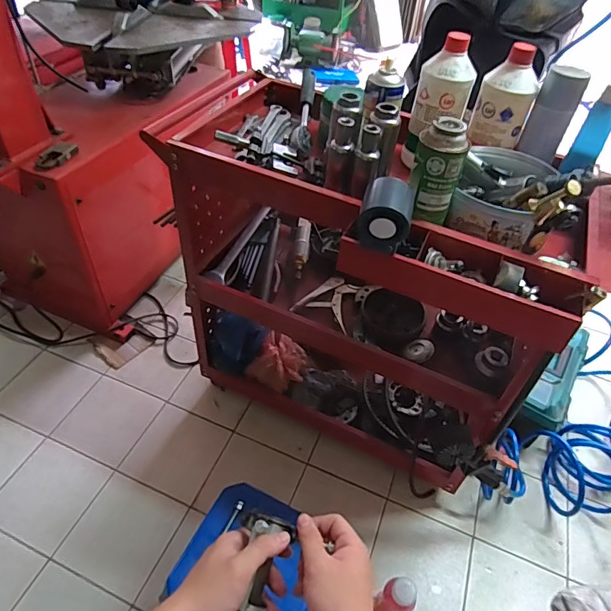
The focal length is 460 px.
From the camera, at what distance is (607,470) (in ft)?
3.889

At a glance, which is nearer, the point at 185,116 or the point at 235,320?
the point at 185,116

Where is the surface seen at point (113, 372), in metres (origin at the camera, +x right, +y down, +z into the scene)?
(-0.536, 0.185, 1.291)

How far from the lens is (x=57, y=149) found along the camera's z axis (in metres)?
1.057

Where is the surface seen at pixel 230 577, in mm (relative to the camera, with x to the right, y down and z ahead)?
(-71, 260, 451)

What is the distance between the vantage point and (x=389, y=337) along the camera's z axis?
987 millimetres

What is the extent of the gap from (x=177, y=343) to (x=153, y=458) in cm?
35.6

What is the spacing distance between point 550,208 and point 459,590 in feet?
2.681

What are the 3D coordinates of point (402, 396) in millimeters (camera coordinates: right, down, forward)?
(242, 225, 1155)

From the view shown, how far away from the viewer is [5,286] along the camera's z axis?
148.1 cm

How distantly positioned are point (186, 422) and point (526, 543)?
0.847 m

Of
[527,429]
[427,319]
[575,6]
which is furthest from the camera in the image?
[575,6]

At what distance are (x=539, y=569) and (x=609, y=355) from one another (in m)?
0.812

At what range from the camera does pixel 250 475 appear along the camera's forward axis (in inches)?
44.03

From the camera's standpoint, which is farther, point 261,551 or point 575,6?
point 575,6

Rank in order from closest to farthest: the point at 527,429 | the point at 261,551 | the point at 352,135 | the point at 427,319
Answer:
1. the point at 261,551
2. the point at 352,135
3. the point at 427,319
4. the point at 527,429

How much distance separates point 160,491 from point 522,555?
2.714 ft

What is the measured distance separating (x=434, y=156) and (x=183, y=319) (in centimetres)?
104.0

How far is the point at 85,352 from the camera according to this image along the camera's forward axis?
133.1cm

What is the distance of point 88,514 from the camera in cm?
103.7

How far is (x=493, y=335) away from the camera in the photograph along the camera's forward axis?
0.933 meters

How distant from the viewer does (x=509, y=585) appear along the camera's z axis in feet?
3.299

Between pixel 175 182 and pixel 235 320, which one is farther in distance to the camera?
pixel 235 320
